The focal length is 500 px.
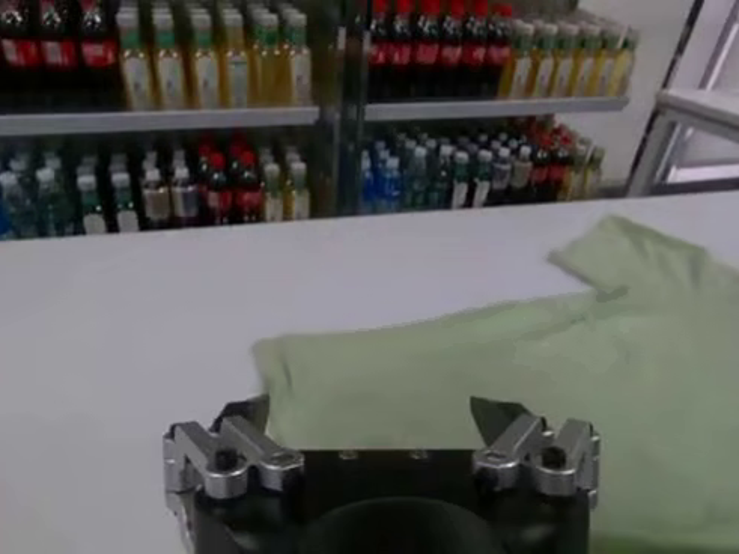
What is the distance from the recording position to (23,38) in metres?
0.932

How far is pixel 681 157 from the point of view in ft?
8.832

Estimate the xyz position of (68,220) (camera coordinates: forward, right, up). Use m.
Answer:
(1.127, -0.708, 0.133)

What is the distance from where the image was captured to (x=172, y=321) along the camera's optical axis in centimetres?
40.0

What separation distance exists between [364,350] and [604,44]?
1422mm

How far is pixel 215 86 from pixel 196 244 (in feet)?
2.443

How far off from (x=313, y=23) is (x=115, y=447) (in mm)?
1091

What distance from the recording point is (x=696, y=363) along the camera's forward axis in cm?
41.8

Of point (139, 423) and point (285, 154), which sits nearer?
point (139, 423)

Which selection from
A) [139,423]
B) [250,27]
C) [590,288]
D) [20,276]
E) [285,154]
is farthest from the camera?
[285,154]

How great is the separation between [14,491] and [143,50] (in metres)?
1.004

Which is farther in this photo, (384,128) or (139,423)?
(384,128)

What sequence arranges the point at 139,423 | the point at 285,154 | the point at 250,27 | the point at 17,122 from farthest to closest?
the point at 285,154 > the point at 250,27 > the point at 17,122 > the point at 139,423

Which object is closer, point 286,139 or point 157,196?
point 157,196

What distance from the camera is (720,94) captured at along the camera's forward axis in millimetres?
1434

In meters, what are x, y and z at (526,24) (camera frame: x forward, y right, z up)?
(1.352, 0.416, 0.672)

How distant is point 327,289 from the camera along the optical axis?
0.459 meters

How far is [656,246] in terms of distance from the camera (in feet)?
1.931

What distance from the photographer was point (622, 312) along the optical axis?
47.1cm

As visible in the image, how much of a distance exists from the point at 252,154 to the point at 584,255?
893 mm

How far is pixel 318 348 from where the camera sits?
1.274 feet

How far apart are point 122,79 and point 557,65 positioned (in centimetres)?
112.2

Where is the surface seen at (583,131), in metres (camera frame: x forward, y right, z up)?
(2.205, 0.923, 0.628)
